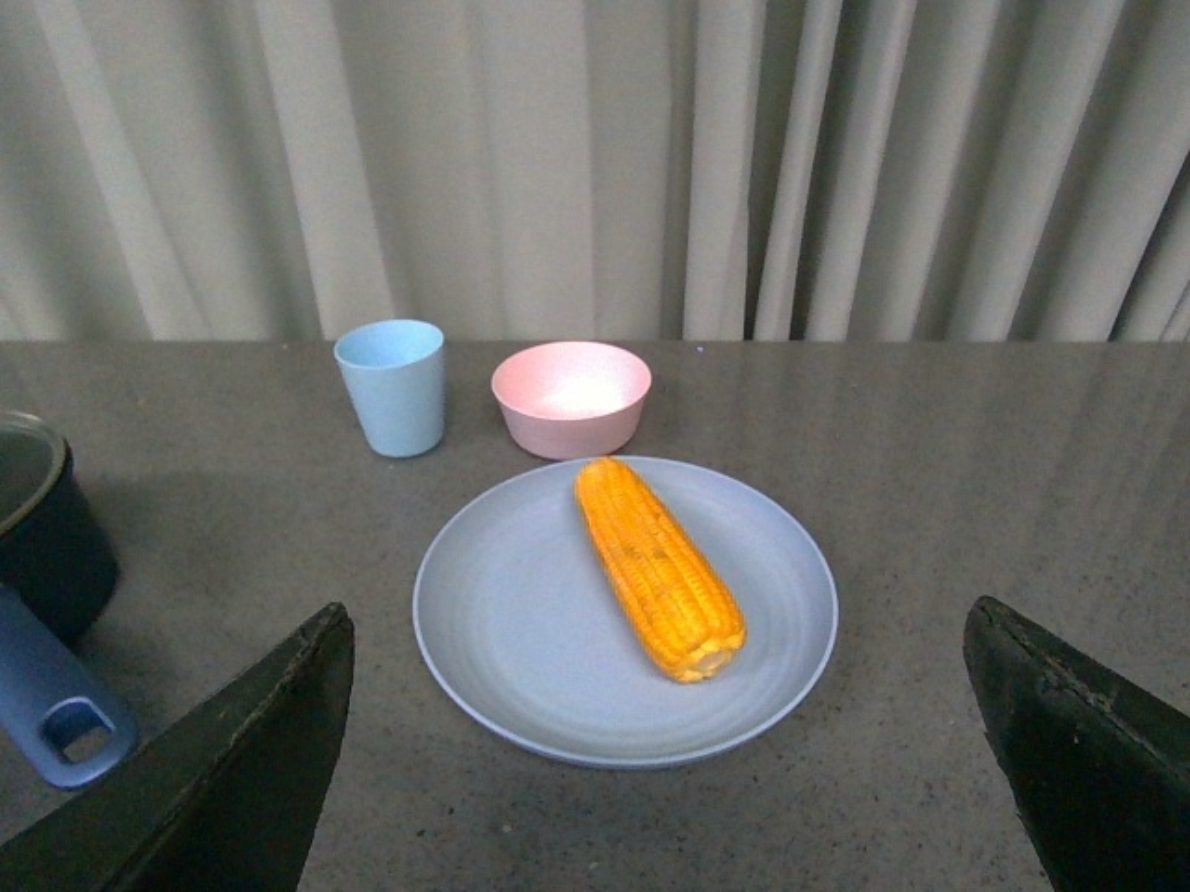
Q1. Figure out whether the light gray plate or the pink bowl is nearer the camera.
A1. The light gray plate is closest.

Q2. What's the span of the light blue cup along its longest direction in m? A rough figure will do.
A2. Maybe 0.10 m.

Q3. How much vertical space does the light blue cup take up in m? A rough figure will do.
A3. I'd say 0.08 m.

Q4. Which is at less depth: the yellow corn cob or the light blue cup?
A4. The yellow corn cob, by the look of it.

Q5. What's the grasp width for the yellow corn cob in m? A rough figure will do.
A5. roughly 0.05 m

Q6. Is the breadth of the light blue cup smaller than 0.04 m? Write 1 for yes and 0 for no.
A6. 0

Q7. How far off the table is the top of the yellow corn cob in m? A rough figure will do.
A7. It reaches 0.05 m.

